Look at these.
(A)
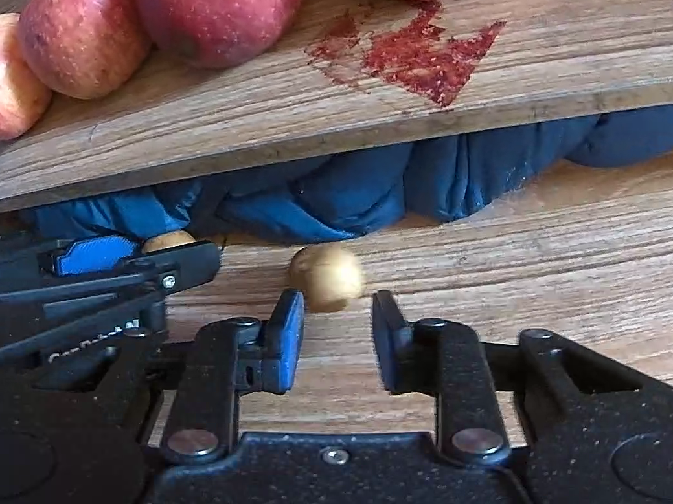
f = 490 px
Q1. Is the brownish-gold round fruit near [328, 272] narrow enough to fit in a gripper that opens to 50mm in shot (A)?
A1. Yep.

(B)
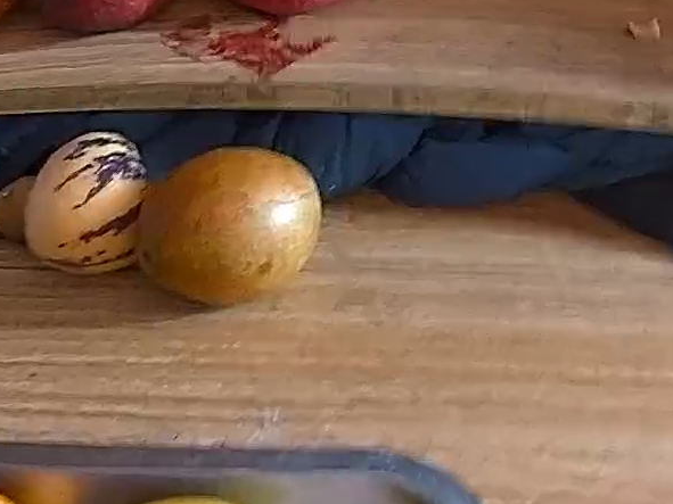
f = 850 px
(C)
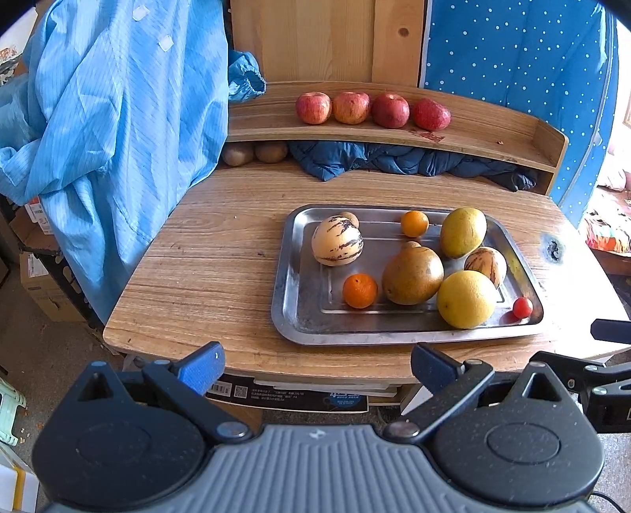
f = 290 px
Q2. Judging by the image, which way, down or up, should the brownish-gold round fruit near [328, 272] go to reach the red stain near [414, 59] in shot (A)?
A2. Up.

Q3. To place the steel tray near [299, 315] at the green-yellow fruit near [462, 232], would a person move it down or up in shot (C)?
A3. Up.

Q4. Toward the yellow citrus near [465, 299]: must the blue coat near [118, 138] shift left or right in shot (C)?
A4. Right.

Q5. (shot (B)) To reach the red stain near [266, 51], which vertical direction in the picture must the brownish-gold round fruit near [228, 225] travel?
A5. Up.

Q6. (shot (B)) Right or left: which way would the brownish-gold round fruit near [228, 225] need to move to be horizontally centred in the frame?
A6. Right.

